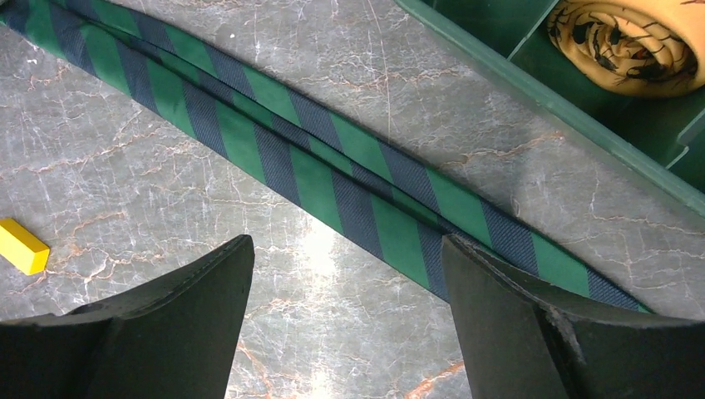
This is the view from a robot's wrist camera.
If a robot correctly reported which side of the dark green-and-navy plaid fabric necktie the yellow block at (x=22, y=249) is on, what did it report, left or right?
Left
If the image is cropped to the columns between its right edge and the yellow block at (x=22, y=249)'s center, is the dark green-and-navy plaid fabric necktie's center inside the crop?
Yes
